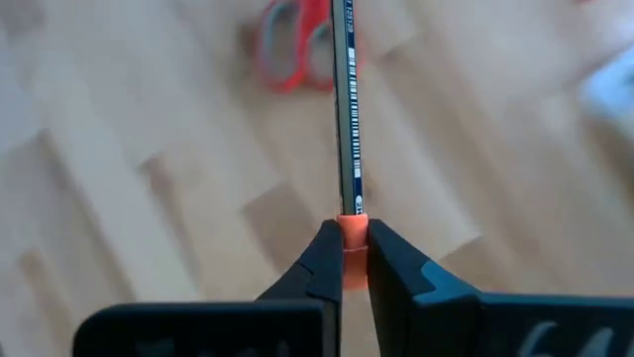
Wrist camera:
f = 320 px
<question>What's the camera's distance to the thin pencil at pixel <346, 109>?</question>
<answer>I'd say 98 mm.</answer>
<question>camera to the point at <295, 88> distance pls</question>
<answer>The camera is 227 mm from the point at <295, 88>.</answer>
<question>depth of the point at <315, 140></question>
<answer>I'd say 225 mm.</answer>
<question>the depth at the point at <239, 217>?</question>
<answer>I'd estimate 220 mm.</answer>
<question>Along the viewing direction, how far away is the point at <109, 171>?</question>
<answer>Its depth is about 221 mm.</answer>
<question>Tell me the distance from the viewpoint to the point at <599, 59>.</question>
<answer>It's about 233 mm away.</answer>
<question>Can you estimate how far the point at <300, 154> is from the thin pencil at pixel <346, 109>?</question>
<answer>That's roughly 128 mm.</answer>
